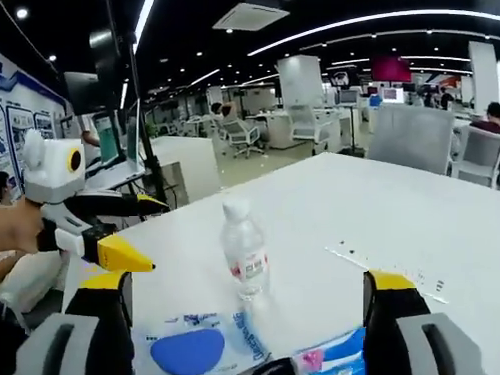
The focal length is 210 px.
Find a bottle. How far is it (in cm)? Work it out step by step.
Location: (241, 236)
Edge pixels: (225, 254), (263, 241)
Span in the image = sqrt((263 - 225)**2 + (254 - 241)**2) = 40 px
True span ~ 5.5 cm
Distance = focal length * true span / span in the image = 210 * 5.5 / 40 = 28.9 cm
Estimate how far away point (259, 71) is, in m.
5.677
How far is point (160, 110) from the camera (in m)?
5.137
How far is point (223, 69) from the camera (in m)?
5.428
